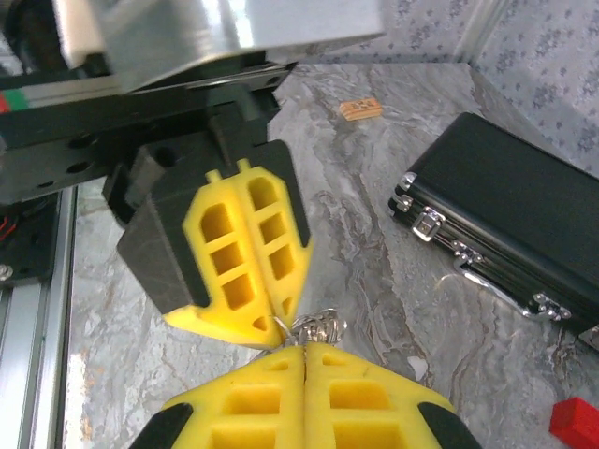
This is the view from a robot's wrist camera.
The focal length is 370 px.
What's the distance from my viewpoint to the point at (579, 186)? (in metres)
0.433
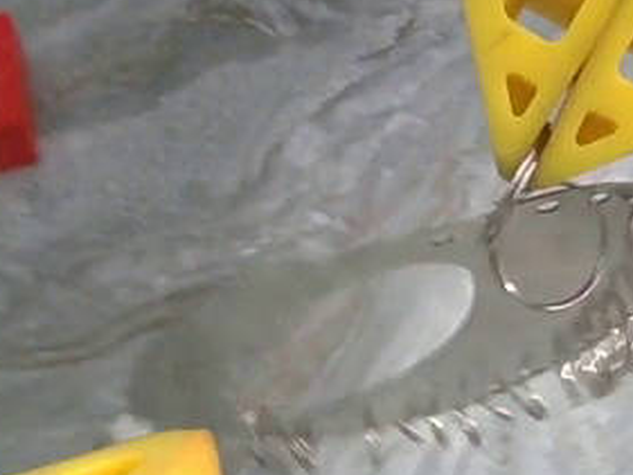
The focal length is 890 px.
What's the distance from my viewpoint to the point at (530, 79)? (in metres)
0.126
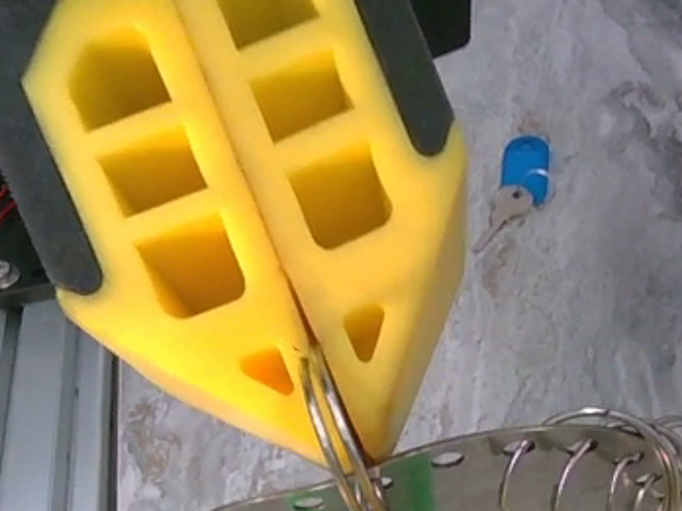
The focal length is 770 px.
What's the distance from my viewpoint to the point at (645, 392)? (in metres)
0.290
